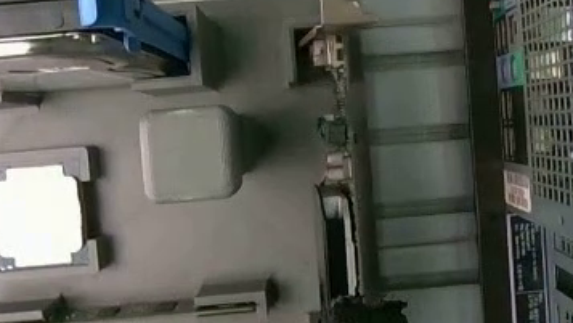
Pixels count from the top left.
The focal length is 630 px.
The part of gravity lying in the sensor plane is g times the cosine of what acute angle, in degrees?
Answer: 84
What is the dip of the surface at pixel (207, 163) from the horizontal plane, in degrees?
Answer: 4
